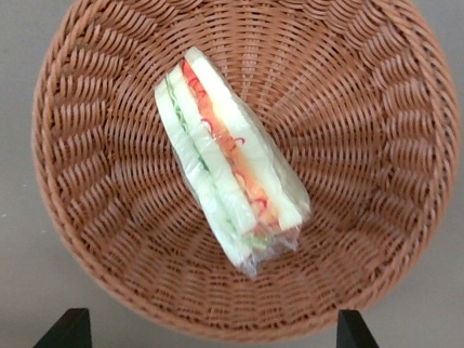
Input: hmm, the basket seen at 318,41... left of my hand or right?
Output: Right, that's it.
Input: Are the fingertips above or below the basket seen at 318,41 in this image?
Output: The fingertips appear below the basket seen at 318,41 in the image.
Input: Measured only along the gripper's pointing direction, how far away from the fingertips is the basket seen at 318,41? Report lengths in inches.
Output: Estimated 6.5in.
